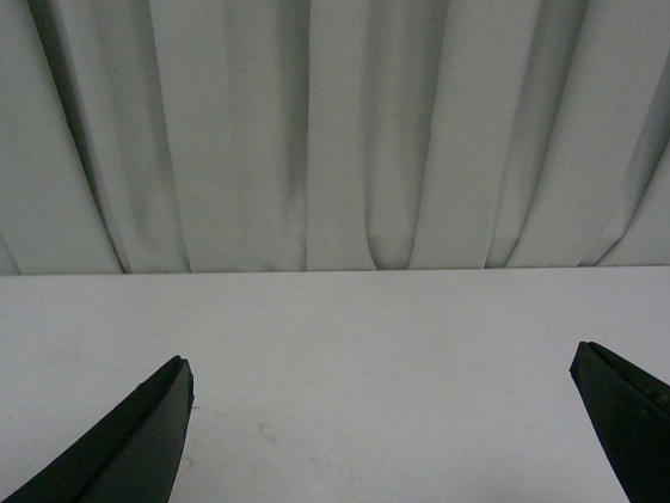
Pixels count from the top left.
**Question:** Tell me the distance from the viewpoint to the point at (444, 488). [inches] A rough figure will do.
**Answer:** 14 inches.

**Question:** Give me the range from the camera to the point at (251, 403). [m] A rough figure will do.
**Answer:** 0.42 meters.

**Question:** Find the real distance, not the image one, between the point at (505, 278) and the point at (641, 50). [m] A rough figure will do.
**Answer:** 0.28 meters.

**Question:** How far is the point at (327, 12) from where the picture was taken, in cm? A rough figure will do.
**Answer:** 40 centimeters.

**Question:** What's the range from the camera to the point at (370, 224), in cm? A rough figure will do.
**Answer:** 56 centimeters.

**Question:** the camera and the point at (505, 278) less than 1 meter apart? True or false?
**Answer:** True.

